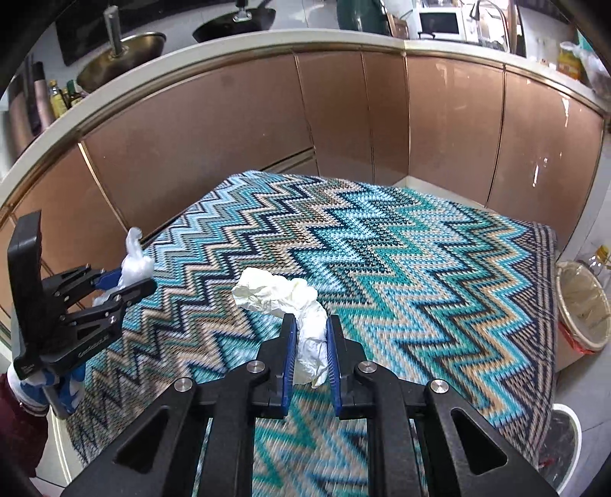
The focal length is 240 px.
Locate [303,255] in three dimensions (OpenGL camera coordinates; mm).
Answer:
(-9, 6, -272)

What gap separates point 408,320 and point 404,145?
105.4cm

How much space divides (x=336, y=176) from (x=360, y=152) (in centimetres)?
15.0

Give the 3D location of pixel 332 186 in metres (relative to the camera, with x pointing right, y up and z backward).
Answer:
(0.033, 0.117, -0.361)

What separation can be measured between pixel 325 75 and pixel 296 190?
48.1 cm

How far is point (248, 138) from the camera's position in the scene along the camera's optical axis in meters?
0.53

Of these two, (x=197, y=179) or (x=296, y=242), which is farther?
(x=197, y=179)

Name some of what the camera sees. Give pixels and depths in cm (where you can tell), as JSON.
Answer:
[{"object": "cabinet fronts", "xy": [228, 126], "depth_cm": 48.0}, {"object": "worktop", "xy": [237, 41]}, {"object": "microwave", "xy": [438, 23]}]

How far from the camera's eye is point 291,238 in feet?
0.97

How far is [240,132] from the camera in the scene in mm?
507

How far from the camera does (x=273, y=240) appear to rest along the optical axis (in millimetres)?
301

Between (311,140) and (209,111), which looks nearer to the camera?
(209,111)

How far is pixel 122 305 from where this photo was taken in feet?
0.51

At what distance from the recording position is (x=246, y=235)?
0.32 metres

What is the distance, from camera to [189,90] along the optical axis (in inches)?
14.44

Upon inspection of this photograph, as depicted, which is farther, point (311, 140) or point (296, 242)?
point (311, 140)

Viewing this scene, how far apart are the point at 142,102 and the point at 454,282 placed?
0.62 metres

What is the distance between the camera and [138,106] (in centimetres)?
31.1
